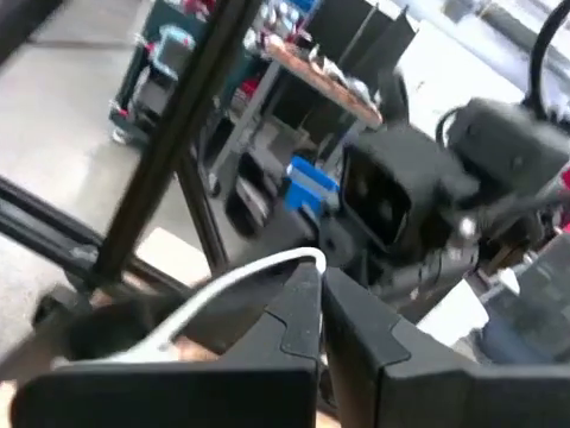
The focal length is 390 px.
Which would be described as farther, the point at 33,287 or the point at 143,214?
the point at 33,287

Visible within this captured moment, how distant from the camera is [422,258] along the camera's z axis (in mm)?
187

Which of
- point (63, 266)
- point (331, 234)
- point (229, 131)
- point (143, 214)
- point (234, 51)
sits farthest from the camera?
point (229, 131)

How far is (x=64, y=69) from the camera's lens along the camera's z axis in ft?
8.773

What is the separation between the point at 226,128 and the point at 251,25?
2.209 metres

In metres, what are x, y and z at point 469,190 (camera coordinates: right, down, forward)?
(0.077, -0.010, 0.160)

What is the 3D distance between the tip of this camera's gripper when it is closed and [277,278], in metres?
0.073

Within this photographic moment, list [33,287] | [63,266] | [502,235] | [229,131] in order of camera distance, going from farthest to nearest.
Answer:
[229,131]
[33,287]
[63,266]
[502,235]

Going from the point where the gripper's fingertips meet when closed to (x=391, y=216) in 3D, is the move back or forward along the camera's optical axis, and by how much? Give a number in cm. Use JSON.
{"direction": "forward", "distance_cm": 6.4}

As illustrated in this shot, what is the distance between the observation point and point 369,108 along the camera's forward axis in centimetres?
207.5

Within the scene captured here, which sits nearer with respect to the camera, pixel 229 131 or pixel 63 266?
pixel 63 266

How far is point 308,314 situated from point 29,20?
554mm

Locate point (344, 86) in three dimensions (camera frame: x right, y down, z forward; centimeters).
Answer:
(32.8, -69.8, 210.3)

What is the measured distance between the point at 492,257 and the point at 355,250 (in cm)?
12.8

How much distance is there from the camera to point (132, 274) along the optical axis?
53.9 cm

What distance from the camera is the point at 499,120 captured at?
0.192 metres

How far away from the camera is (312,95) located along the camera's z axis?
10.195ft

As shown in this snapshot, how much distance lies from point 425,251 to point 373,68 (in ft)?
12.357

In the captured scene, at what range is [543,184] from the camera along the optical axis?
0.189m

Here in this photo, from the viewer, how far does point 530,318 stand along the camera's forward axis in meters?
2.022

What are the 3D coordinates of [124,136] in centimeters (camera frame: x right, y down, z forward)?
(-97.6, -47.1, 232.2)

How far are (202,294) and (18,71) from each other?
283.7 centimetres

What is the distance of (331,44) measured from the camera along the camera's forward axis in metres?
3.563

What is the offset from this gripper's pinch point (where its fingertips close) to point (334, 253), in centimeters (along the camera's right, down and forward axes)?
(1.4, 0.0, 7.8)

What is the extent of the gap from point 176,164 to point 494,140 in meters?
0.318

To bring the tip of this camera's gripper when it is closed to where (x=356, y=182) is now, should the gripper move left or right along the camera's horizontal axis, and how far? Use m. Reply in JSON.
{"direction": "right", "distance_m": 0.024}

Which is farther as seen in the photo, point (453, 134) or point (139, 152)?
point (139, 152)
